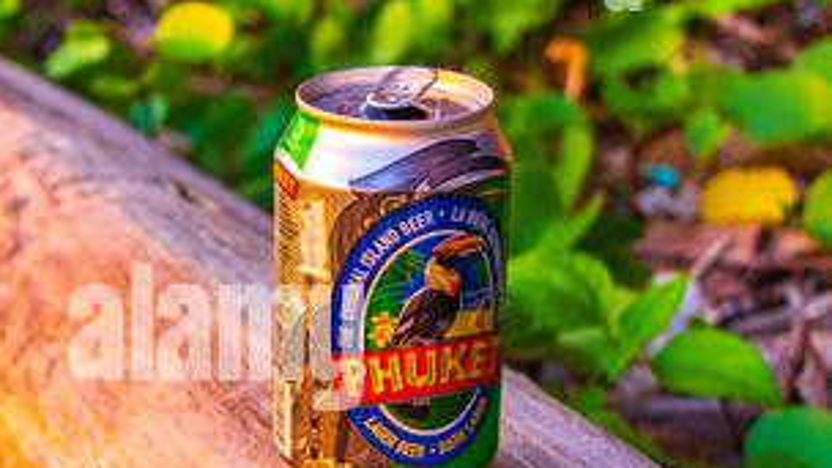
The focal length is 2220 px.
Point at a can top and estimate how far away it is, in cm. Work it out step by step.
Pixel: (395, 97)
Endpoints: (299, 97), (494, 99)
Apparent size = sqrt((494 - 299)^2 + (99 - 97)^2) = 195 px
True size: about 5.4 cm
Distance = focal length * true size / apparent size = 2220 * 5.4 / 195 = 61.5 cm
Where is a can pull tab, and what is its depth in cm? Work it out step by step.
Pixel: (400, 94)
Endpoints: (368, 116), (436, 72)
Apparent size = sqrt((436 - 368)^2 + (116 - 72)^2) = 81 px
True size: about 2.3 cm
Distance = focal length * true size / apparent size = 2220 * 2.3 / 81 = 63.0 cm
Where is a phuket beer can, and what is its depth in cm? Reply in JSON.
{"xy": [390, 286], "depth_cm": 60.0}
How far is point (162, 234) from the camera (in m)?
0.809
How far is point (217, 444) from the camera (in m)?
0.677
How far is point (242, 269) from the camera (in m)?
0.786
